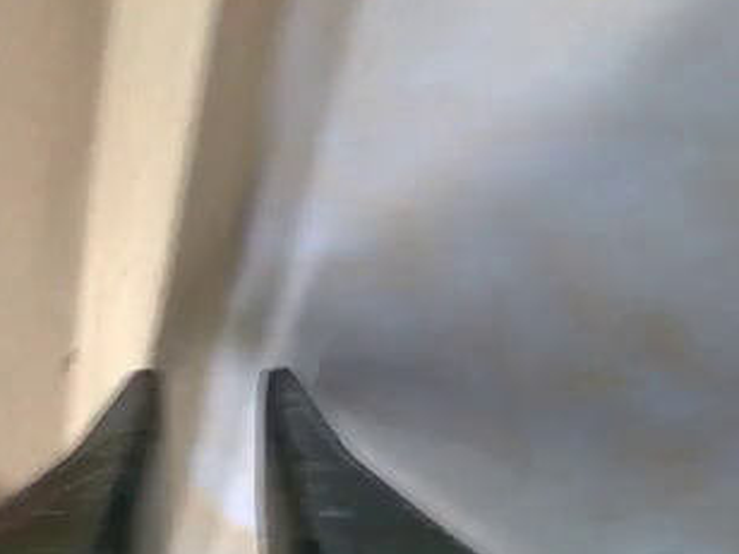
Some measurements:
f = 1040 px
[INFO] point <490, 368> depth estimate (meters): 0.13
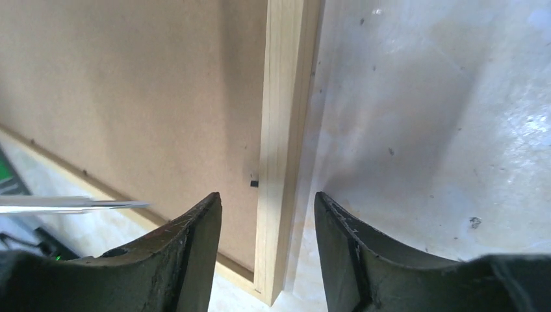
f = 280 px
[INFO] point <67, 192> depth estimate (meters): 0.36
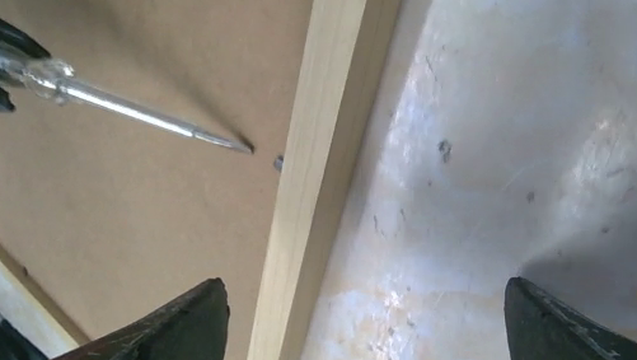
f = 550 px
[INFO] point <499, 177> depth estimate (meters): 0.14
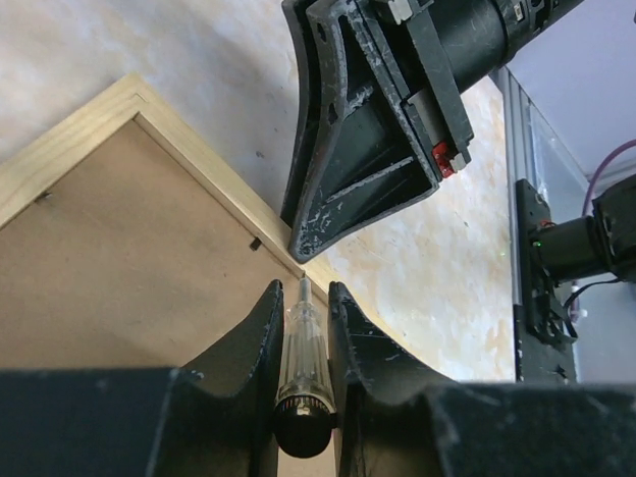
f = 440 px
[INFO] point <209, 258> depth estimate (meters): 0.21
